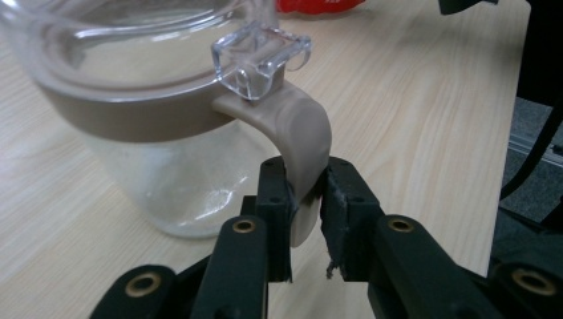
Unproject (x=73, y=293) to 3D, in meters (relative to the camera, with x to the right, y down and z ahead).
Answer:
(-0.093, 0.060, 0.128)

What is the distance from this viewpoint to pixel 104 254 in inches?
5.46

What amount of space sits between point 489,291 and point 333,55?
8.87 inches

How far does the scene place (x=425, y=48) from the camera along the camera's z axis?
0.851 feet

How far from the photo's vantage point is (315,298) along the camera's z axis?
130mm

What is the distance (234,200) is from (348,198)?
9.0cm

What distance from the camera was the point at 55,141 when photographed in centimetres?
17.9

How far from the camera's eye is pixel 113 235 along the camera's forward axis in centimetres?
14.5

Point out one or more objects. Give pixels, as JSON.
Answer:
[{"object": "glass jar", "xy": [134, 100]}]

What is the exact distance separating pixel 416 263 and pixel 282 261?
33mm

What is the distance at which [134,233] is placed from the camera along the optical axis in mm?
146

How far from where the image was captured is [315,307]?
0.419 ft

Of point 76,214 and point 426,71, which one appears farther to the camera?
point 426,71

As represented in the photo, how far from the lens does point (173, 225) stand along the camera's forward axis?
0.141 m

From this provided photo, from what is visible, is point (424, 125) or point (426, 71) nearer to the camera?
point (424, 125)

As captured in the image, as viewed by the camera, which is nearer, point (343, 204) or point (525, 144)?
point (343, 204)

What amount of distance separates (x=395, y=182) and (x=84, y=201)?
175 millimetres

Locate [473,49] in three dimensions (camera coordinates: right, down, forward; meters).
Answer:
(0.175, -0.100, 0.260)
